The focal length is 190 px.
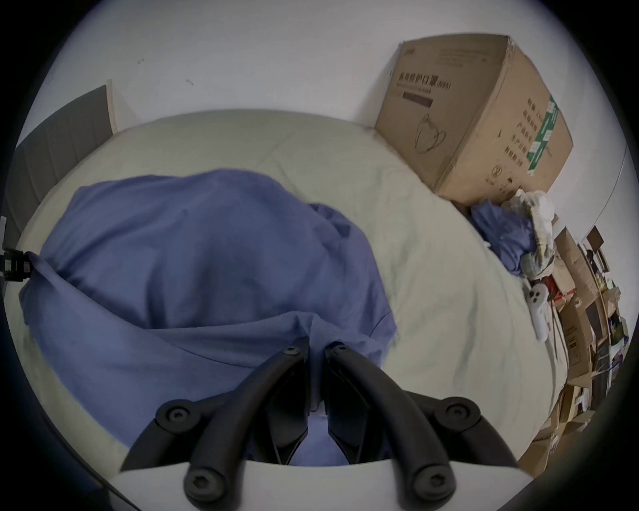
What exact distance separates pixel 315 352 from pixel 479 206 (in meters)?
0.537

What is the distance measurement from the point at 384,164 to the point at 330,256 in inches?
14.76

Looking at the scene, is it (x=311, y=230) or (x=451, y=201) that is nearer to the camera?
(x=311, y=230)

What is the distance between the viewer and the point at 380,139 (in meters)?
0.609

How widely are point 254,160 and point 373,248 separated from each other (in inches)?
10.36

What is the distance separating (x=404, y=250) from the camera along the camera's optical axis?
0.233 metres

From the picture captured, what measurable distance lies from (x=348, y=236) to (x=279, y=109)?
0.851m

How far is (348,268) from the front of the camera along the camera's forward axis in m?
0.170

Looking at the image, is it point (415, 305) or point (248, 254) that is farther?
point (415, 305)

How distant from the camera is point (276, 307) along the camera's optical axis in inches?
5.51

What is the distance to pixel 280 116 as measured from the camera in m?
0.573

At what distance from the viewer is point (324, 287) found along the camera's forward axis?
0.156 m

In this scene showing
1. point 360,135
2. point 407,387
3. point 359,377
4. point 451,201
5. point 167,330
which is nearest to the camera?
point 359,377

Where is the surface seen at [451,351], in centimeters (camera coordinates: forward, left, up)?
(15.6, -14.3, -10.3)

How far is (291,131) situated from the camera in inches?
17.94

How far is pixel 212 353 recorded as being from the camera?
0.108 meters

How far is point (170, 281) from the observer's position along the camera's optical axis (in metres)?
0.127

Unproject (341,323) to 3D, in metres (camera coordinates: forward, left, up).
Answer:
(0.145, -0.017, -0.054)

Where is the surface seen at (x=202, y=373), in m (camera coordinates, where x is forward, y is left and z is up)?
(0.097, 0.080, -0.080)

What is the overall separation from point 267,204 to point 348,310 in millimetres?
128

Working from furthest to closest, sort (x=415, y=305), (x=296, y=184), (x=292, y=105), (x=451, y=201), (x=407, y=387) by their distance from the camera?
1. (x=292, y=105)
2. (x=451, y=201)
3. (x=296, y=184)
4. (x=415, y=305)
5. (x=407, y=387)

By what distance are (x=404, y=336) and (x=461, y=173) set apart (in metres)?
0.422

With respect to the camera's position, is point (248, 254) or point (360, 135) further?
point (360, 135)
